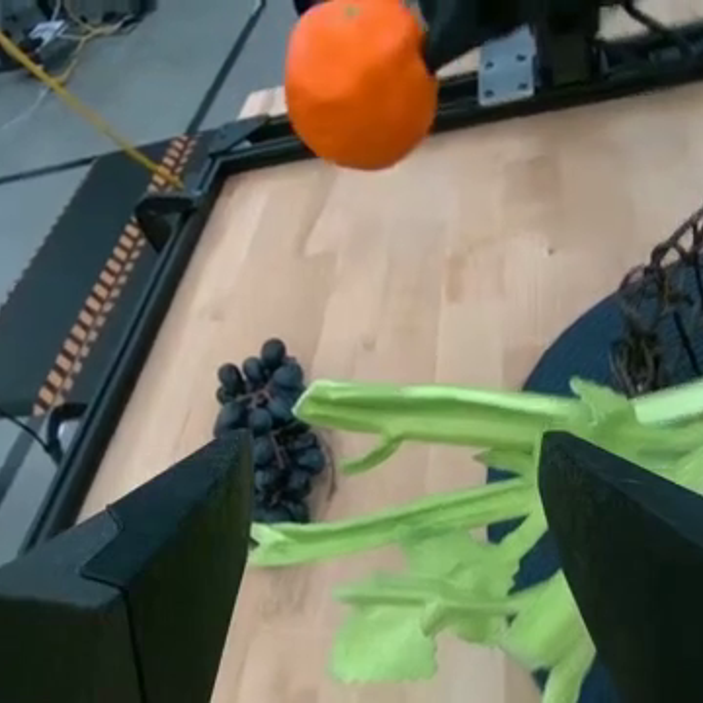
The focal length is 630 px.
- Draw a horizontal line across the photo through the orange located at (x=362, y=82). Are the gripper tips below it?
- Yes.
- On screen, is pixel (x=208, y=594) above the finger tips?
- No.
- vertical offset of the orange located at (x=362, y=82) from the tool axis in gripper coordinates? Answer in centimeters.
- Go 7.4 centimeters up.
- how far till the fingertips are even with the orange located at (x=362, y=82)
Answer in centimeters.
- About 19.4 centimeters along the axis.
